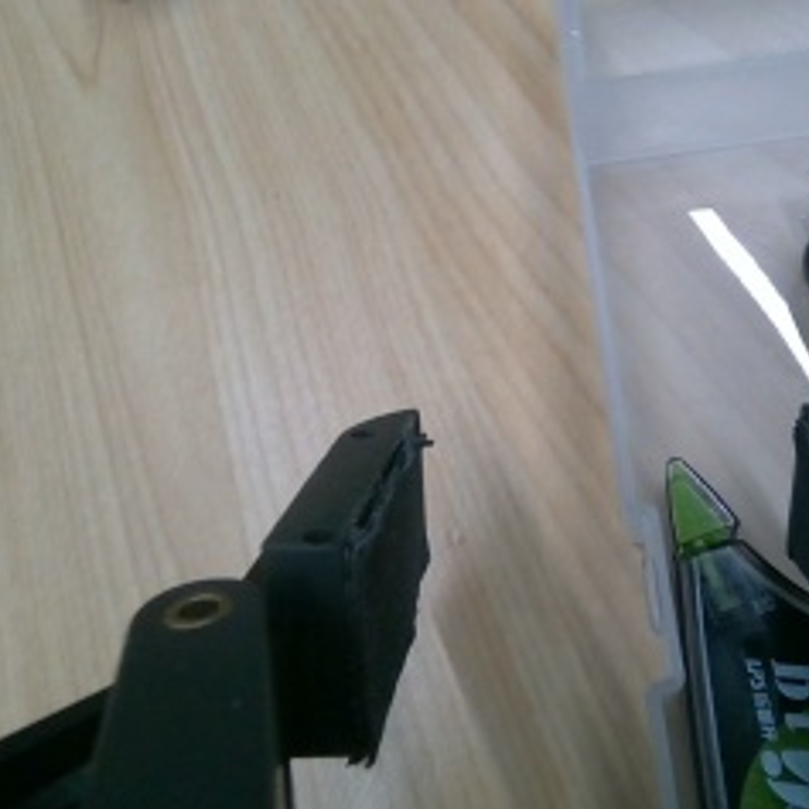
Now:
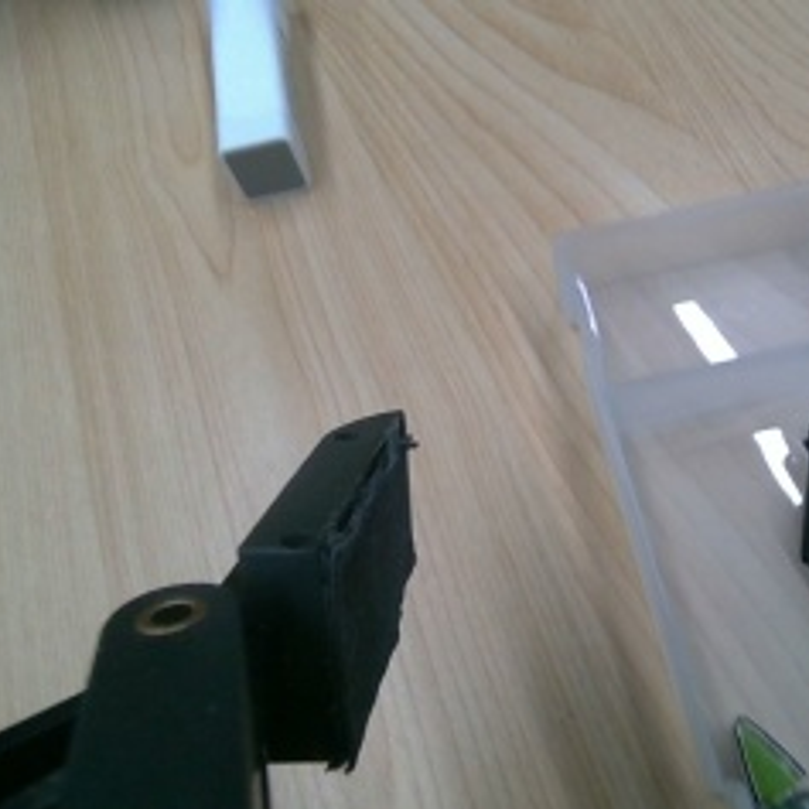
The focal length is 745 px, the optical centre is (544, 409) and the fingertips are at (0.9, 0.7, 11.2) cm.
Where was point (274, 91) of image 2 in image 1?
out of view
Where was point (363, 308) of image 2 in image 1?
[244, 105]
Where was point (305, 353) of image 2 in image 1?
[178, 158]
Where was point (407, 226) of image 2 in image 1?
[299, 12]
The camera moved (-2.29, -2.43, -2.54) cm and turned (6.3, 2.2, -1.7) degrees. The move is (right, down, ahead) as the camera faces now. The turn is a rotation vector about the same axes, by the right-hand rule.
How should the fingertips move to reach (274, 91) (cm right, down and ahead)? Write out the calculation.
Match in image 1: out of view, so can't triangulate
Depth ≈ 19.9 cm
Right of the camera = (x - centre x) * depth / focal length = (274 - 544) * 19.9 / 745 = -7.2 cm
Down from the camera = (y - centre y) * depth / focal length = (91 - 409) * 19.9 / 745 = -8.5 cm
From the fingertips = (right, down, depth) - fingertips = (-7.2, -8.5, 19.9) - (0.9, 0.7, 11.2) = (-8.1, -9.2, 8.7) cm
Between the fingers? no
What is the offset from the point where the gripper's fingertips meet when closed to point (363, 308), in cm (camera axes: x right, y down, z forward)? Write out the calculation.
Match in image 1: (244, 105)
Lens distortion: small
Without the rotation = (244, 105) rotated by (-6.3, -2.2, 1.7) degrees = (230, 184)
Parallax in x = 230 - 363 = -133 px
Pixels from centre = 230 - 544 = -314 px
Depth = (focal length * move right - pixels from centre * move ahead) / parallax = (745 * (-2.29) - (-314) * (-2.54)) / (-133) = (-1706.05 - 797.56) / (-133) = -2503.61 / (-133) = 18.8 cm
Right of the camera = (x - centre x) * depth / focal length = (363 - 544) * 18.8 / 745 = -4.6 cm
Down from the camera = (y - centre y) * depth / focal length = (308 - 409) * 18.8 / 745 = -2.5 cm
From the fingertips = (right, down, depth) - fingertips = (-4.6, -2.5, 18.8) - (0.9, 0.7, 11.2) = (-5.5, -3.2, 7.6) cm
Between the fingers? no
